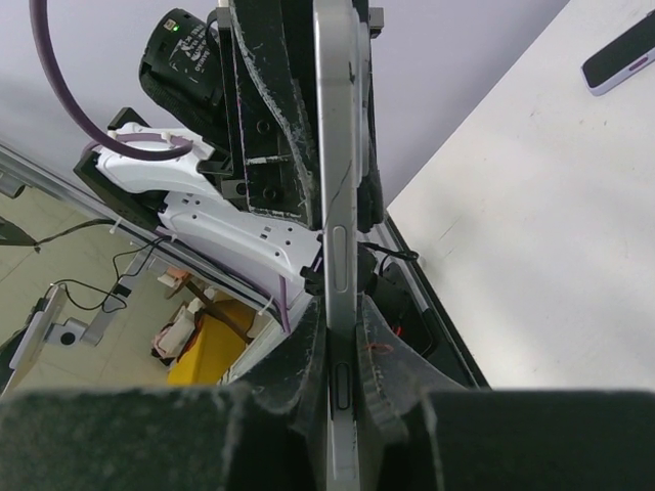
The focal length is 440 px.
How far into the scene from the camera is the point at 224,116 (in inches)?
11.21

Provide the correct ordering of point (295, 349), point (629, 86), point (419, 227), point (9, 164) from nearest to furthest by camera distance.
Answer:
point (295, 349)
point (629, 86)
point (419, 227)
point (9, 164)

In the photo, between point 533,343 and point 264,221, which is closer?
point 533,343

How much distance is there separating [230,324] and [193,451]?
3552 millimetres

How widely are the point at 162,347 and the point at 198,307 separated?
0.409m

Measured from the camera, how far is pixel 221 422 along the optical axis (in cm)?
3.2

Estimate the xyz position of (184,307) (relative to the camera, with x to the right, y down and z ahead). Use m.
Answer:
(-1.157, 0.503, 3.636)

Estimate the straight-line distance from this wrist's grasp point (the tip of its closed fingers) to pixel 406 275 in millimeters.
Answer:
495

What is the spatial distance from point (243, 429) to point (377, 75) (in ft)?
2.582

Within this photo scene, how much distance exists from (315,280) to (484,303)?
193 mm

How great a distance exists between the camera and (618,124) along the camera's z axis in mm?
457

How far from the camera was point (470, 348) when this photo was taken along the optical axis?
1.491ft

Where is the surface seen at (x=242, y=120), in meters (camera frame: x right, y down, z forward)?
(-0.041, -0.060, 0.214)

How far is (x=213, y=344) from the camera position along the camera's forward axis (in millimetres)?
3261

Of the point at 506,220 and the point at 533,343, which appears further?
the point at 506,220

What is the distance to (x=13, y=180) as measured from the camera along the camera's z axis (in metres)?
0.780

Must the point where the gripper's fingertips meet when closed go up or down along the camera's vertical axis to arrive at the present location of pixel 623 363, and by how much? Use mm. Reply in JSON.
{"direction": "down", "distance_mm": 70}

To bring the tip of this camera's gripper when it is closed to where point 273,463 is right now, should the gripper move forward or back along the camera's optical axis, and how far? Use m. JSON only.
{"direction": "back", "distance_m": 0.111}

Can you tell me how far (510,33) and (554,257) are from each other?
485mm

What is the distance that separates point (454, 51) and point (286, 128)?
26.56 inches

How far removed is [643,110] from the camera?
0.439m

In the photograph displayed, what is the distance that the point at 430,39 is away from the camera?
2.393ft

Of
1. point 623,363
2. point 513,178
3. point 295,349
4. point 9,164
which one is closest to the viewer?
point 295,349

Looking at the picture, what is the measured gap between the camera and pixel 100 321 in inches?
32.87

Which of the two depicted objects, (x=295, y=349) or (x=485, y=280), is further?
(x=485, y=280)

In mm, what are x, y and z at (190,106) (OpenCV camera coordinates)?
(-86, -87, 282)

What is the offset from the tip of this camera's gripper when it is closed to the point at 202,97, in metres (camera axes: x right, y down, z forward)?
(-0.082, -0.110, 0.125)
